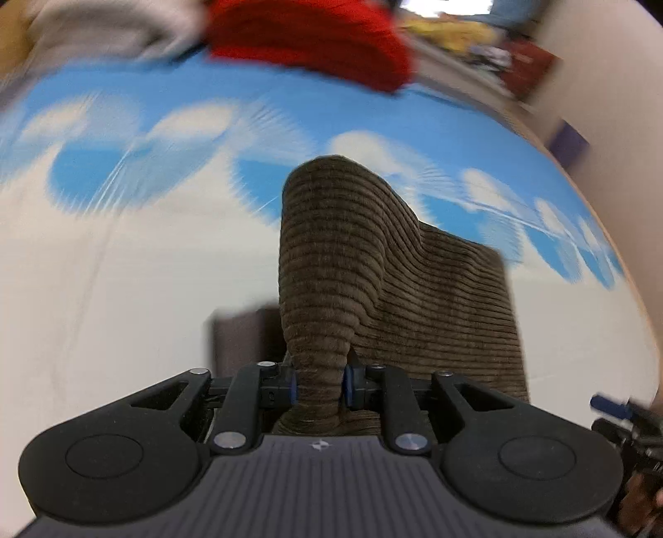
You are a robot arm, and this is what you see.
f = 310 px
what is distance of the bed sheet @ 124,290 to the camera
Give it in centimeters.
25.3 cm
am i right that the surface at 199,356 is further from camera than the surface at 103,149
no
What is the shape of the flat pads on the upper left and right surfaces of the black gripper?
The pads are round, like discs.
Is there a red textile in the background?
Yes, there is.
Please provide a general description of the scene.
A black gripper holds a brown, ribbed piece of fabric above a surface covered with a white and blue patterned sheet. Folded red and pale textiles lie at the far edge, and a plain wall is visible on the right. Part of another dark device and a hand appear at the lower right.
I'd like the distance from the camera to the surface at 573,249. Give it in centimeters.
55.2 cm
